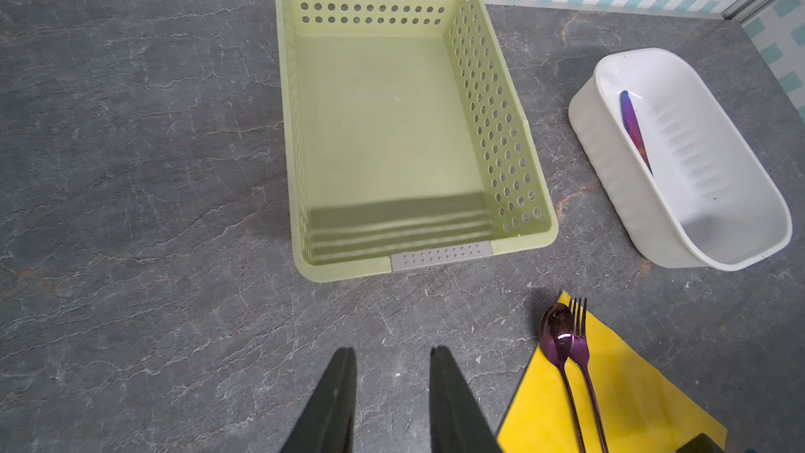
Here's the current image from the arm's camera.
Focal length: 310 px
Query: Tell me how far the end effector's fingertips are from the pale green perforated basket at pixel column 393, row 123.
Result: Roughly 28.5 centimeters.
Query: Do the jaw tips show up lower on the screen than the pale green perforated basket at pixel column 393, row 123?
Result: Yes.
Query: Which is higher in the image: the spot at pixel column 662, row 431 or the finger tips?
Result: The finger tips.
